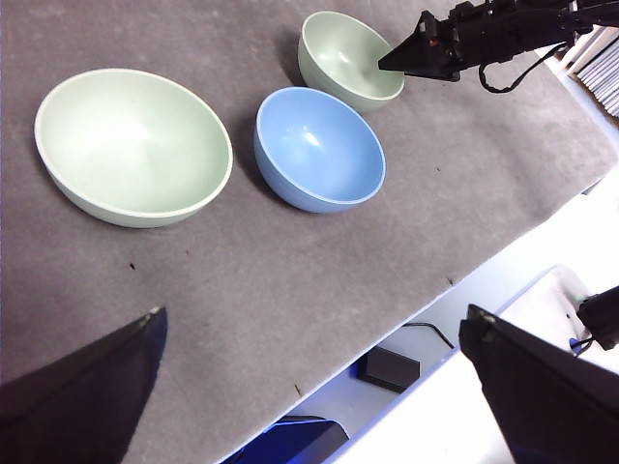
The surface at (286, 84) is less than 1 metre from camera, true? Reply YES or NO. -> YES
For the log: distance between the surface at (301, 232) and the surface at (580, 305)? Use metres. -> 0.401 metres
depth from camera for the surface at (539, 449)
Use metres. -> 0.098 metres
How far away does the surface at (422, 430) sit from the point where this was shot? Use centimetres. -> 38.8 centimetres
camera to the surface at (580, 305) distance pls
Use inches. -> 22.7 inches
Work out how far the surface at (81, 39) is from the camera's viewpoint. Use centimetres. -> 42.2 centimetres
